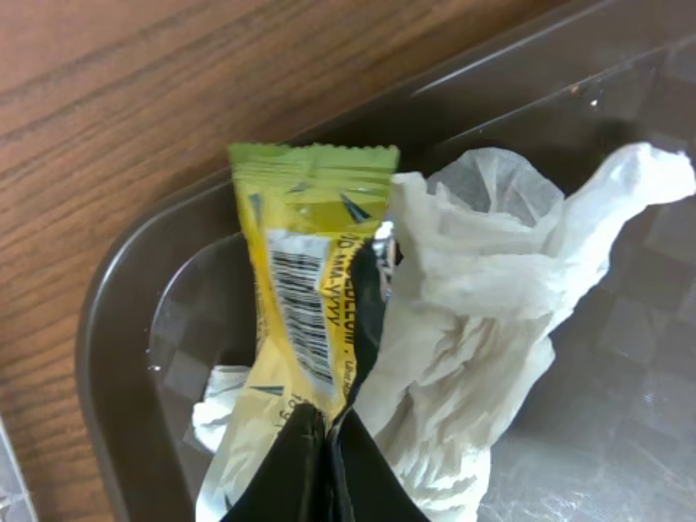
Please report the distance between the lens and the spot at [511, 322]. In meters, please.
about 0.100 meters
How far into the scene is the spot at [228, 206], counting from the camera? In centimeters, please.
about 13.0 centimeters
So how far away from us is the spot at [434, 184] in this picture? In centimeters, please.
about 11.9 centimeters
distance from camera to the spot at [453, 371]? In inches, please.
about 4.1 inches
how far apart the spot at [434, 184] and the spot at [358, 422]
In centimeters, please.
about 6.3 centimeters
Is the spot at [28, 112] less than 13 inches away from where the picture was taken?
yes
